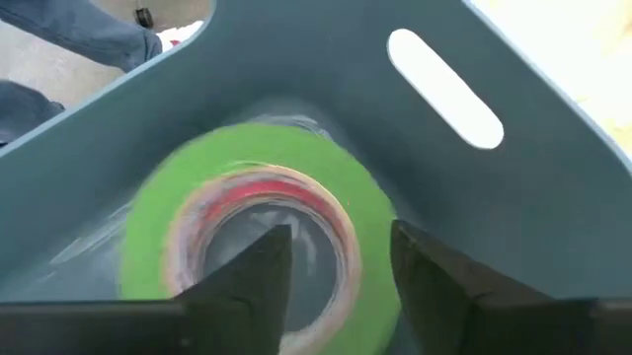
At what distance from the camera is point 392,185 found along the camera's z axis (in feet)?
0.65

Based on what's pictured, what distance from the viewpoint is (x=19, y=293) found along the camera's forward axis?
0.552 feet

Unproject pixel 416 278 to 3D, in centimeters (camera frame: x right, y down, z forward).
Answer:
(2.8, 2.7, 8.5)

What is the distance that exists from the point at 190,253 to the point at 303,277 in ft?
0.22

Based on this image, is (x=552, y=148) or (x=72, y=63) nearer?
(x=552, y=148)

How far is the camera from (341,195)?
0.12 meters

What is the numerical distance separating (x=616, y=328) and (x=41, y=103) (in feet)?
3.42

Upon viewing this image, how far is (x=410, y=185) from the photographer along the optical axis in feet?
0.60

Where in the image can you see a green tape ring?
(148, 227)

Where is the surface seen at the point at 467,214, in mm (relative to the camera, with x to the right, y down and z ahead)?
(76, 17, 158)

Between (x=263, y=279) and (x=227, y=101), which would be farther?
(x=227, y=101)

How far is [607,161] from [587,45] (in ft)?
0.75

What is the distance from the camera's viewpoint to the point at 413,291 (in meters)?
0.09

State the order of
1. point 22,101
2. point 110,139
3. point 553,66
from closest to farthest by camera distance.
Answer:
1. point 110,139
2. point 553,66
3. point 22,101

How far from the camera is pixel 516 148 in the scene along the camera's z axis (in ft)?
0.38

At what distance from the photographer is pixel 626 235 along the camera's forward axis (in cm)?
9.7

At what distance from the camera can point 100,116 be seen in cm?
13.1

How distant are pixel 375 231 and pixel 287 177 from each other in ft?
0.13
